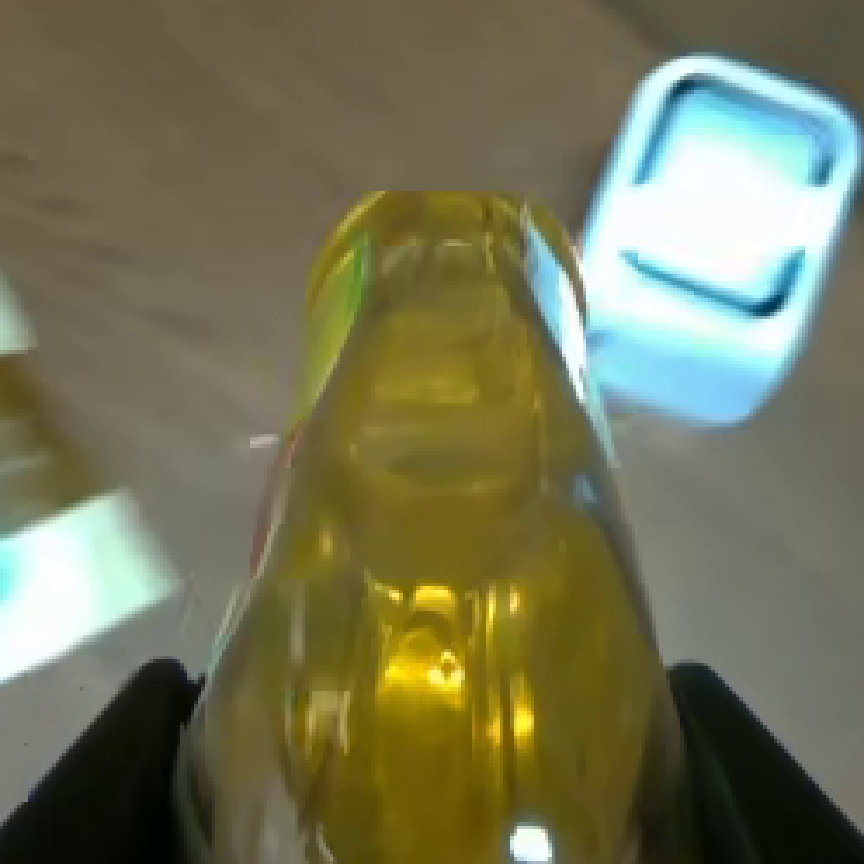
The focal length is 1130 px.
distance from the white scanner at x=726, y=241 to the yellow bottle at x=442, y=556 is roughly 35.4 cm
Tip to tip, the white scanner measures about 14.1 cm.
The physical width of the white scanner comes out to 9.3 cm.
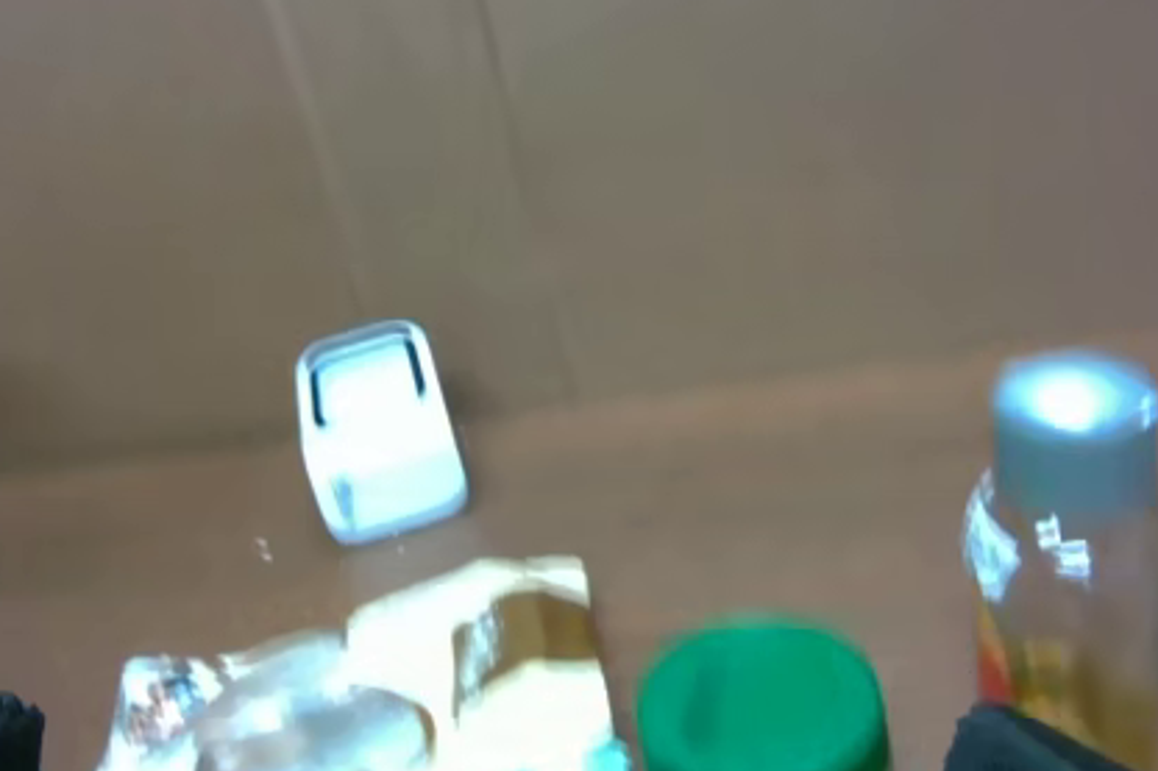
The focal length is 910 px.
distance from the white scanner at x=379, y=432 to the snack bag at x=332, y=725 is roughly 21.7 cm
